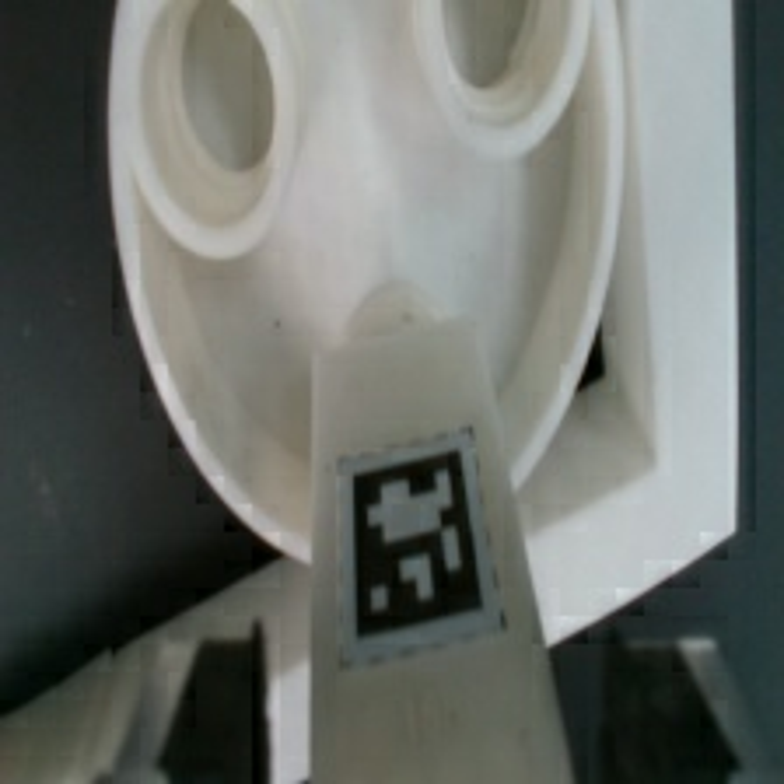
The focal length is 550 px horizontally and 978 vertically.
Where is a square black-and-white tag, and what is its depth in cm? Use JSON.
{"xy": [418, 568], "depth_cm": 9.2}
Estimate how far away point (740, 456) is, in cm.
17.2
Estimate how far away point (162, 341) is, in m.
0.116
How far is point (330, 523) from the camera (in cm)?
9.8
